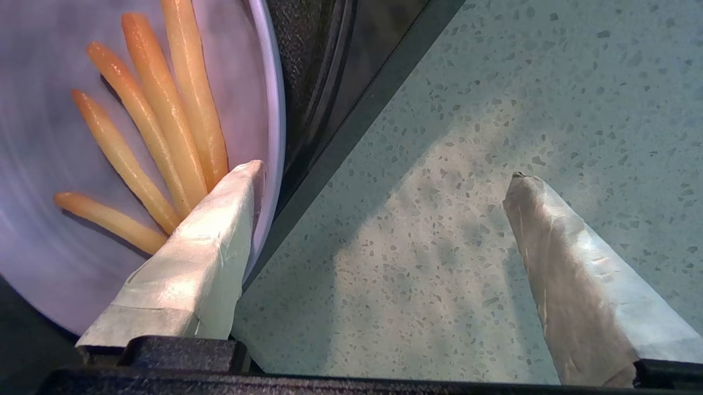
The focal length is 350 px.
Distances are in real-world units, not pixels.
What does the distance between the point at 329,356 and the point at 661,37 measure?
20.7cm

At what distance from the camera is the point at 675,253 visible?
0.431 feet

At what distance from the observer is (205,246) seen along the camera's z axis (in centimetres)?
9.2

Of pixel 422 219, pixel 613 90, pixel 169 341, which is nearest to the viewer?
pixel 169 341

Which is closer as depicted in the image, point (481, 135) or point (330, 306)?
point (481, 135)

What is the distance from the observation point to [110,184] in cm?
16.9

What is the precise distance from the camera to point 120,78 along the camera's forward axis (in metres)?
0.152

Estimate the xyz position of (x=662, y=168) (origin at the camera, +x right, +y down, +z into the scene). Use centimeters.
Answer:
(11.3, -1.1, 12.7)

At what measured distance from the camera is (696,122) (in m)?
0.120

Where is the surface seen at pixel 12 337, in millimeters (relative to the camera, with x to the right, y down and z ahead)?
(-187, 77, 192)

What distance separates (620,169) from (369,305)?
0.127 metres

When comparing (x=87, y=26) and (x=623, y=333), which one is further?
(x=87, y=26)

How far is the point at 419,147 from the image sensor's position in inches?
6.20

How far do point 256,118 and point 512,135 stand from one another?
4.06 inches

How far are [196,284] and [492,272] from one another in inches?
5.00

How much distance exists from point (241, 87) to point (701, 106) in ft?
0.544

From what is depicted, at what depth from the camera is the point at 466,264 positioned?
162 mm

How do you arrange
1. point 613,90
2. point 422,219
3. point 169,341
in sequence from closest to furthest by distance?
point 169,341, point 613,90, point 422,219

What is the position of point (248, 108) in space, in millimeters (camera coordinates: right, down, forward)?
(-41, -36, 140)

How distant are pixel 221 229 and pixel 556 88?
130mm

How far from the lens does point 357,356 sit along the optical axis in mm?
197

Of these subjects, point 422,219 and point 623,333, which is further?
point 422,219

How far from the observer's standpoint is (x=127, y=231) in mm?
158
